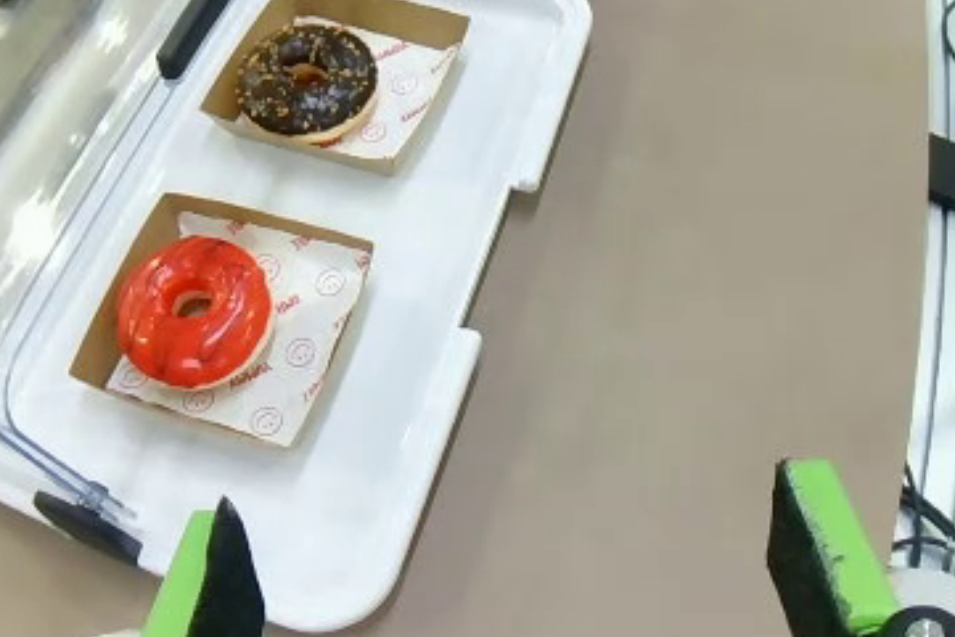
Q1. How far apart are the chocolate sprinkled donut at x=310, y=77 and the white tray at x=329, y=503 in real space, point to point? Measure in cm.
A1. 27.5 cm

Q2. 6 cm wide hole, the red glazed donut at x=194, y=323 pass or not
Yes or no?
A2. no

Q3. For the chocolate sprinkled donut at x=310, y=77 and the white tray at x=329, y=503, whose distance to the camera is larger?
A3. the chocolate sprinkled donut

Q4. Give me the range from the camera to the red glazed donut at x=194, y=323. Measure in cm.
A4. 51.7 cm

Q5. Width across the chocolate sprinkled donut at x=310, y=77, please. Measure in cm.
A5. 9.1 cm

